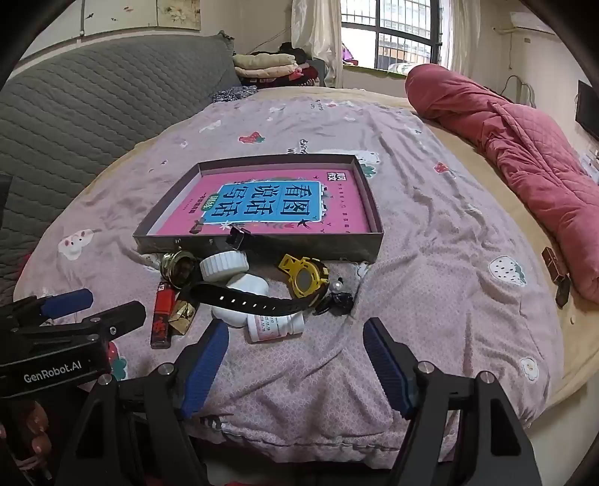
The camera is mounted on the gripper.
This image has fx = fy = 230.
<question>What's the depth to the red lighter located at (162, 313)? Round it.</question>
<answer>20 cm</answer>
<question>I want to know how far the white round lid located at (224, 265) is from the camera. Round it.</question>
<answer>21 cm</answer>
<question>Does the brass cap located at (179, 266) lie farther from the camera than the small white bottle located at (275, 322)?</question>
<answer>yep</answer>
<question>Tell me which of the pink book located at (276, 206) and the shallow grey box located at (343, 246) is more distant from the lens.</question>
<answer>the pink book</answer>
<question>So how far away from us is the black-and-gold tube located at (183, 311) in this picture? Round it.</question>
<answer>20 cm</answer>
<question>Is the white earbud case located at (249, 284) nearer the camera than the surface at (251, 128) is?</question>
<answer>yep</answer>
